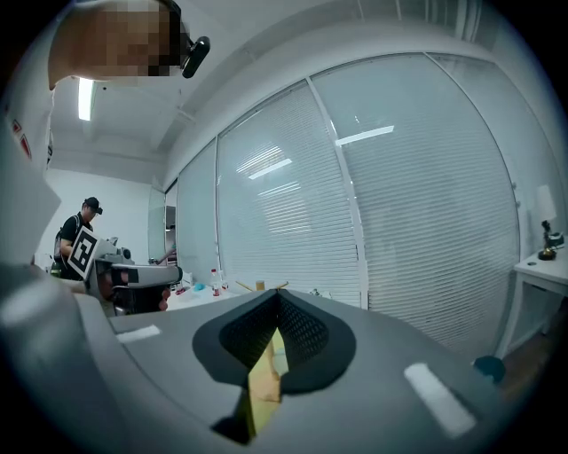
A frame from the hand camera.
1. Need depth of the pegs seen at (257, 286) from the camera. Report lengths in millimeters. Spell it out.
three hundred two millimetres
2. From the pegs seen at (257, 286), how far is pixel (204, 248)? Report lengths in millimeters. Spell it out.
one thousand two hundred millimetres
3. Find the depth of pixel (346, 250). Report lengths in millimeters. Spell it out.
six hundred forty-one millimetres
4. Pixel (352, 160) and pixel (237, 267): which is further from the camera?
pixel (237, 267)
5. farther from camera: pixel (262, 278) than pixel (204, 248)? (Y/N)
N
